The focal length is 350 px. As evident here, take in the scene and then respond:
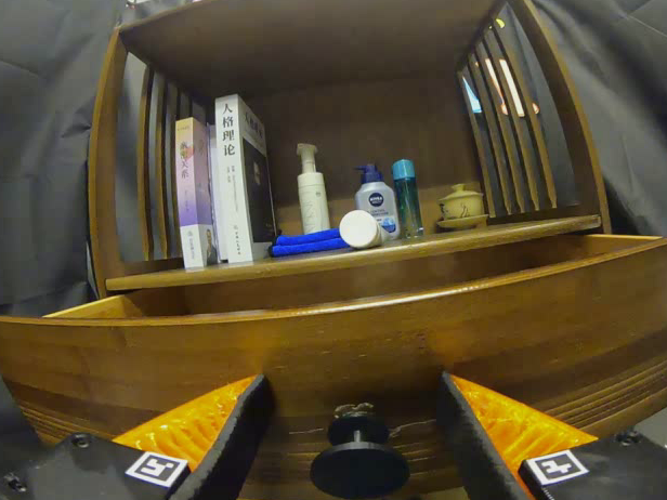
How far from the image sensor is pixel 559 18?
0.933 metres

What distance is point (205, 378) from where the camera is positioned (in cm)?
15.0

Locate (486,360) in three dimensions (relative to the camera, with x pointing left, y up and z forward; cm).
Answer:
(-6.7, -5.7, 13.9)

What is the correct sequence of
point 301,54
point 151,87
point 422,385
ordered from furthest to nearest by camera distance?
point 301,54 → point 151,87 → point 422,385

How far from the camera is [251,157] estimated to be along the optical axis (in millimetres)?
510

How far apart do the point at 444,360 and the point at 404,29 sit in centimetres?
54.8

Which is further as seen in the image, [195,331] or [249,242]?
[249,242]

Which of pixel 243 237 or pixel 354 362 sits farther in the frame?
pixel 243 237

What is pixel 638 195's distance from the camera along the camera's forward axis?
76.7 cm

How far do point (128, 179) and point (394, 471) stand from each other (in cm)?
99.4

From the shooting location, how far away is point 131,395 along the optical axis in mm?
156

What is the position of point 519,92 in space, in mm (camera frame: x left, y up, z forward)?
(-253, 249, 394)

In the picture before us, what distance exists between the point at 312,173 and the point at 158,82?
1.033 feet

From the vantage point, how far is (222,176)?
1.491 feet

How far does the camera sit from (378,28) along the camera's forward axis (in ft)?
1.448

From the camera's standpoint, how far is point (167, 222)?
0.482m

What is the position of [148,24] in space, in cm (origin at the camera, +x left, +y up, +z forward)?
(25.7, 34.2, 33.0)

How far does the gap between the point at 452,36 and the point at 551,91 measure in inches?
10.18

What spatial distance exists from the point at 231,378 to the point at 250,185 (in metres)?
0.387

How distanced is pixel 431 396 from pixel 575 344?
0.076m

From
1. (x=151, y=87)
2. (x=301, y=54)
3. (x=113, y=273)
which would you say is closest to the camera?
(x=113, y=273)

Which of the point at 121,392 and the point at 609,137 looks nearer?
the point at 121,392

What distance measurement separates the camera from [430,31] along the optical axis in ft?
1.484
